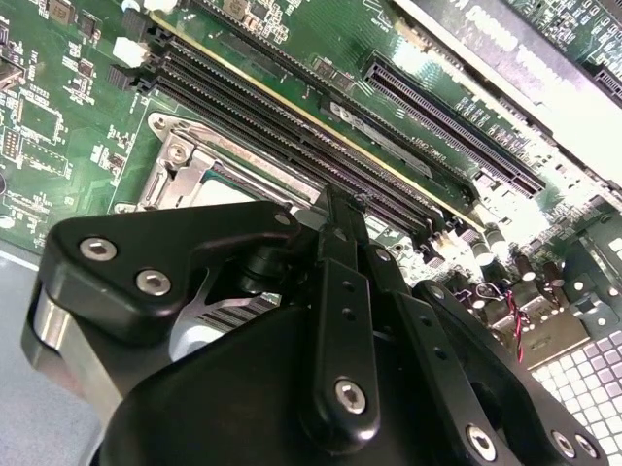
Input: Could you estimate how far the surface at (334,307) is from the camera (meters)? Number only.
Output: 0.083
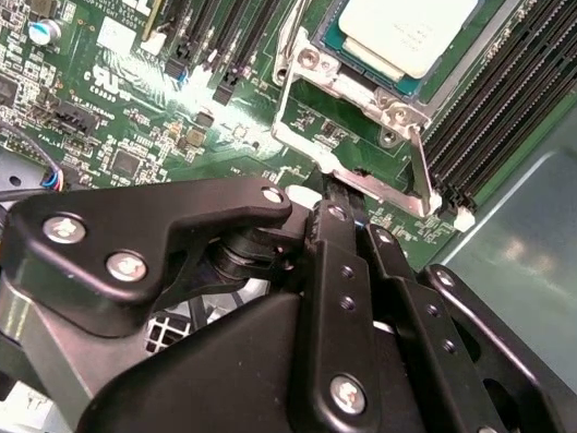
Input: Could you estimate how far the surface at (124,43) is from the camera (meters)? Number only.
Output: 0.177
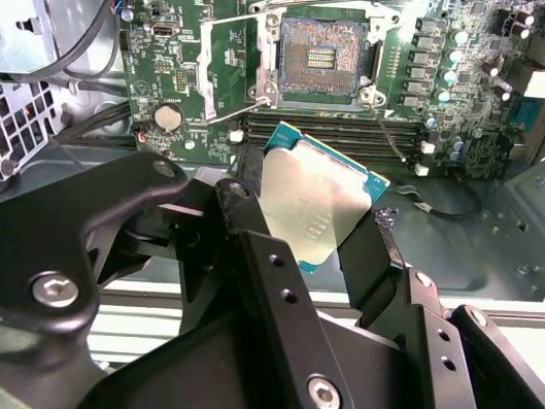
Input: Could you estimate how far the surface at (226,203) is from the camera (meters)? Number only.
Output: 0.106
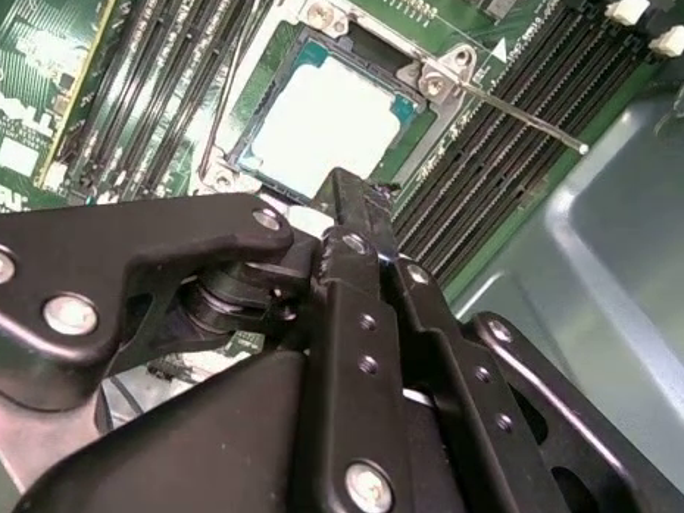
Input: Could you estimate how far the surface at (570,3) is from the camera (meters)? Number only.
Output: 0.189
